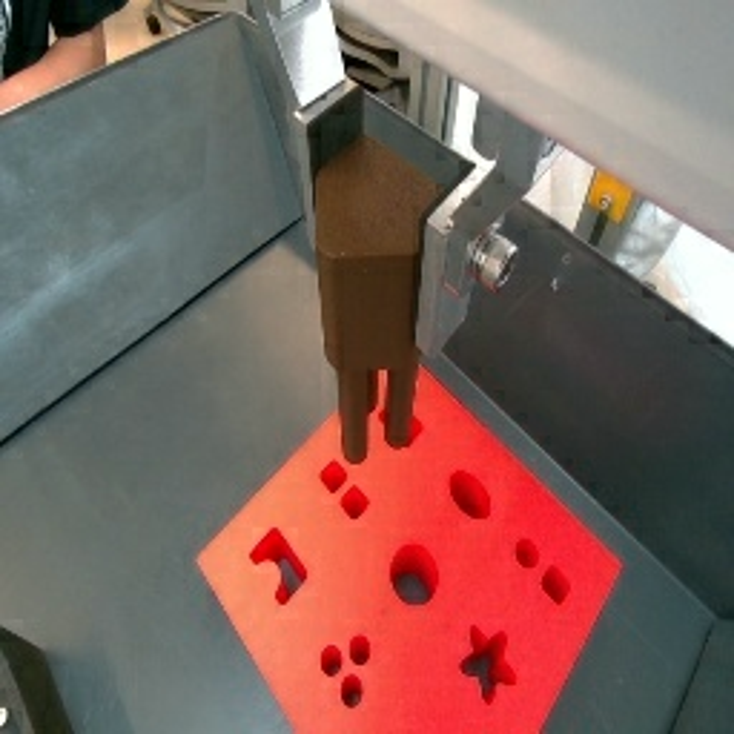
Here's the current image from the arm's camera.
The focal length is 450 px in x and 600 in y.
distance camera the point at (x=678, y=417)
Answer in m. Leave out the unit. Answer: 0.335
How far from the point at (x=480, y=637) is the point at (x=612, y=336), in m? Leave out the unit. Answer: 0.201
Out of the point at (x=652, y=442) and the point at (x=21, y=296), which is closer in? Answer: point at (x=652, y=442)
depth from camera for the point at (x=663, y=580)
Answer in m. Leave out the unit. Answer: 0.377
